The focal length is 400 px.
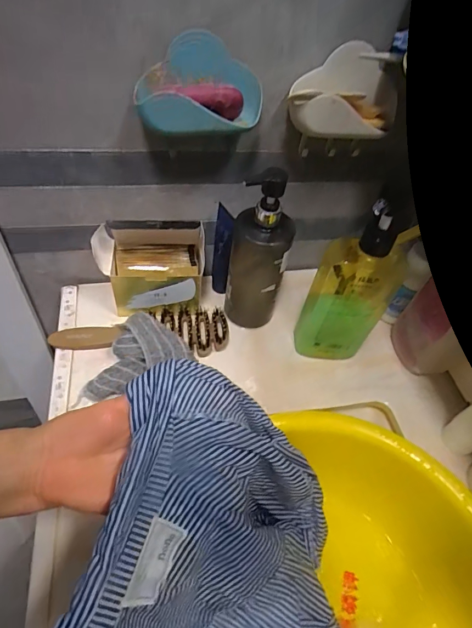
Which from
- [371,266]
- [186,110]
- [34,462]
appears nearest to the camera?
[34,462]

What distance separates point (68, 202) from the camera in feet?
1.503

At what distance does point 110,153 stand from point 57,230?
0.125 m

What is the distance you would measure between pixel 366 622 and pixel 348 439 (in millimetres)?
180

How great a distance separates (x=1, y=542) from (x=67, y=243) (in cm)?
87.8

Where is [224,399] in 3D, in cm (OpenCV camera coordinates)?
(-0.9, 7.0, 32.0)

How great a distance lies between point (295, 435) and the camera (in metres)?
0.423

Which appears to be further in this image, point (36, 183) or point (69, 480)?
point (36, 183)

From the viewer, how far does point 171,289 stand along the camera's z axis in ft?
1.603

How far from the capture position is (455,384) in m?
0.497

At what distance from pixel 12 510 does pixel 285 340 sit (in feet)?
1.138

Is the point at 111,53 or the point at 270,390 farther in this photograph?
the point at 270,390

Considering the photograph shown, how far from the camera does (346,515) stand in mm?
428

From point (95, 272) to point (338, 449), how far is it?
1.249ft

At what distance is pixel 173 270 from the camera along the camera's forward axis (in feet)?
1.650

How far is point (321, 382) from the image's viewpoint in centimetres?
50.3

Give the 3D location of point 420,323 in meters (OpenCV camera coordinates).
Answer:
(0.228, 0.012, 0.489)

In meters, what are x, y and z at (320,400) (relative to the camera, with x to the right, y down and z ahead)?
(0.106, 0.108, 0.493)

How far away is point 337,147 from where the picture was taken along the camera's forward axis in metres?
0.458

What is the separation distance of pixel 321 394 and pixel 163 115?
35.8cm

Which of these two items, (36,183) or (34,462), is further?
(36,183)

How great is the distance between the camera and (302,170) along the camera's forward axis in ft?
1.574

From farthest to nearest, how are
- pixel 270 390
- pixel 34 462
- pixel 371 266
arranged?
pixel 270 390, pixel 371 266, pixel 34 462
